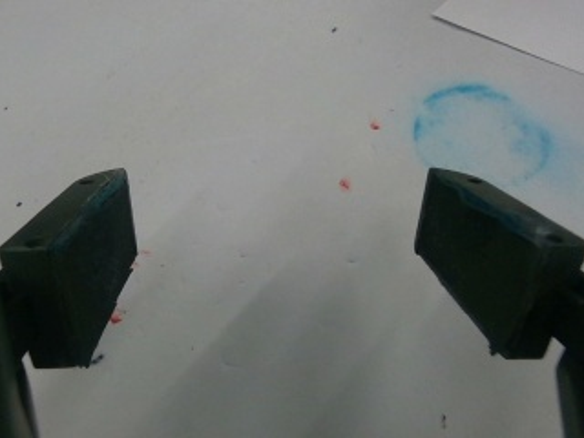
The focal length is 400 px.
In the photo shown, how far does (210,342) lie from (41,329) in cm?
5.9

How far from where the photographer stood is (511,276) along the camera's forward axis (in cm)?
7.8

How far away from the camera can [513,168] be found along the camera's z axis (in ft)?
0.471

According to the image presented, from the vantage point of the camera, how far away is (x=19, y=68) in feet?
0.652

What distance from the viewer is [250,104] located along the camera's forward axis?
169 millimetres

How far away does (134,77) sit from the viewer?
0.185 m

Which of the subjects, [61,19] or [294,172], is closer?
[294,172]

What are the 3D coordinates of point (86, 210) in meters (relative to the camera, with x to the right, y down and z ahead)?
(-0.043, -0.002, 0.078)

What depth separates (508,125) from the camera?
152mm

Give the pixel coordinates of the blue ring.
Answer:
[480, 132]

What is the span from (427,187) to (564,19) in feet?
0.436

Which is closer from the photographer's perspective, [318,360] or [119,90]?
[318,360]

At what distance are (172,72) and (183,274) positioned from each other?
10.5 cm

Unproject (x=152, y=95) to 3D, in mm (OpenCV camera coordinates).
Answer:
(-65, -57, 178)

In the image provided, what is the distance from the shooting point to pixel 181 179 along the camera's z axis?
15.3cm

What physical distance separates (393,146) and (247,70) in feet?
0.251

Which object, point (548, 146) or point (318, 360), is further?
point (548, 146)

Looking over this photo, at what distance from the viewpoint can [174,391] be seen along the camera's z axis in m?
0.116
